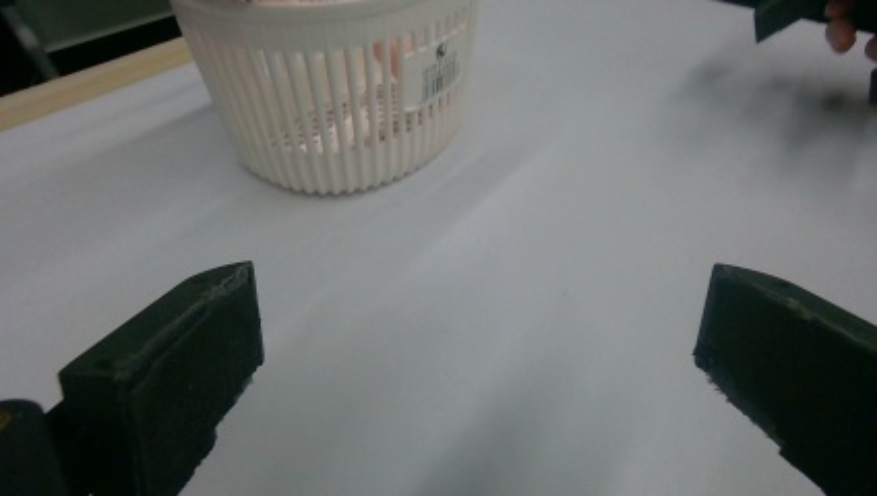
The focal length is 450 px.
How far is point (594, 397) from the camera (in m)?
0.18
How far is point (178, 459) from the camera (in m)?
0.06
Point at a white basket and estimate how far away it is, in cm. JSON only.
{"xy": [336, 75], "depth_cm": 19.1}
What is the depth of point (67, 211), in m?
0.23
